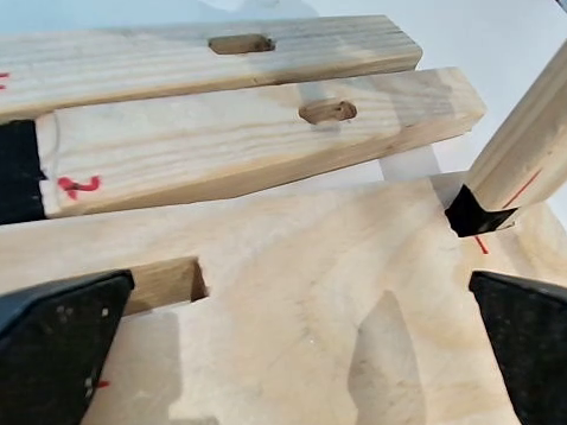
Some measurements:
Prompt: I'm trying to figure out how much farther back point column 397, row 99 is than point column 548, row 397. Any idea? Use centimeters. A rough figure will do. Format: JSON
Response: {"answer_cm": 12}

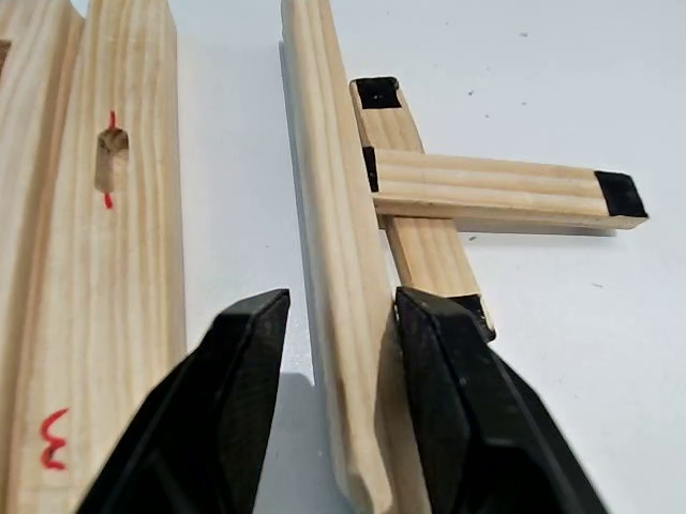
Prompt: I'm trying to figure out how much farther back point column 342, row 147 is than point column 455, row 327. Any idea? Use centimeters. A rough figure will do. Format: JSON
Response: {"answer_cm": 5}

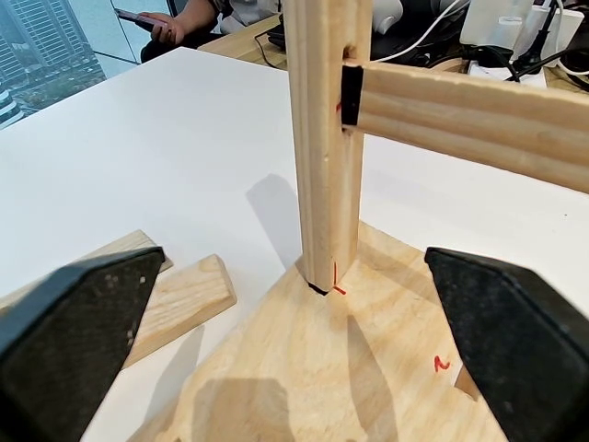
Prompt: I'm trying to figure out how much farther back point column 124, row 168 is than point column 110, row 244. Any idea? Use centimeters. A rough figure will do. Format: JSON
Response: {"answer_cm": 7}

